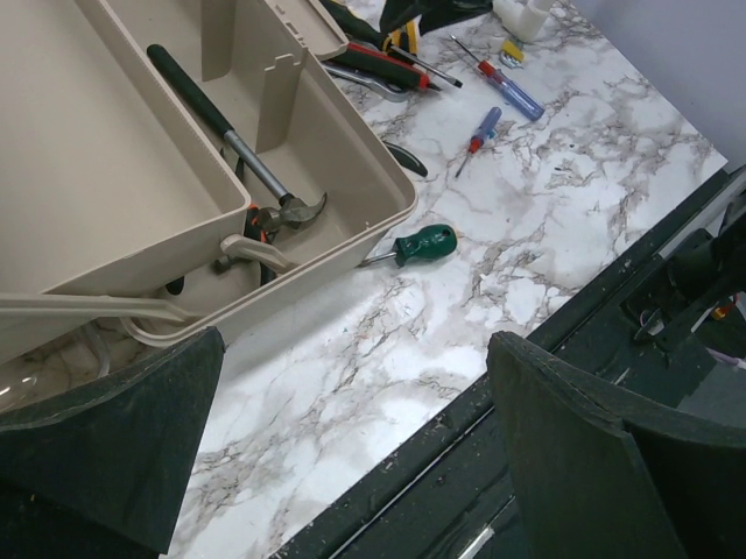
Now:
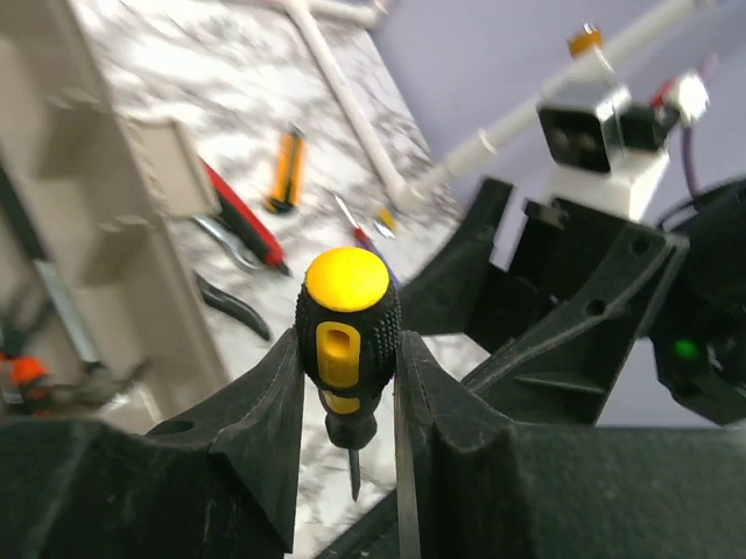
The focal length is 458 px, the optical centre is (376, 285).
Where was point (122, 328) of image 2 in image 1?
[301, 177]
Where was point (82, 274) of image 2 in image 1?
[259, 134]
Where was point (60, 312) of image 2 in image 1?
[252, 164]
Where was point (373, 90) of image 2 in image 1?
out of view
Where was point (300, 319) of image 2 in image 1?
moved
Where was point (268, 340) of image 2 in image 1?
[424, 173]
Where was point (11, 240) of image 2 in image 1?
[203, 125]
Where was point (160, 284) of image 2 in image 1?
[320, 115]
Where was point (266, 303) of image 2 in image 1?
[413, 144]
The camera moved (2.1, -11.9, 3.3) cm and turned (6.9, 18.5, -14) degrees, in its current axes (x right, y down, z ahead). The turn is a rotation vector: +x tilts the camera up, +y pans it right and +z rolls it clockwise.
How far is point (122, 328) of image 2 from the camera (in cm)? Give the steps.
In image 1: (301, 177)
Lens distortion: small
Corrected for the turn = (301, 177) rotated by (-6.9, -18.5, 14) degrees = (166, 191)
Parallax in y = 191 - 328 = -137 px
Pixels from centre = 191 - 285 = -94 px
Depth = (focal length × move down - pixels from centre × move ahead) / parallax = (458 × (-11.9) - (-94) × 3.3) / (-137) = (-5450.2 - (-310.2)) / (-137) = -5140 / (-137) = 37.5 cm
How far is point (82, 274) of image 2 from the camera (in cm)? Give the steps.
In image 1: (259, 134)
Lens distortion: small
Corrected for the turn = (259, 134) rotated by (-6.9, -18.5, 14) degrees = (131, 133)
Parallax in y = 133 - 274 = -141 px
Pixels from centre = 133 - 285 = -152 px
Depth = (focal length × move down - pixels from centre × move ahead) / parallax = (458 × (-11.9) - (-152) × 3.3) / (-141) = (-5450.2 - (-501.6)) / (-141) = -4948.6 / (-141) = 35.1 cm
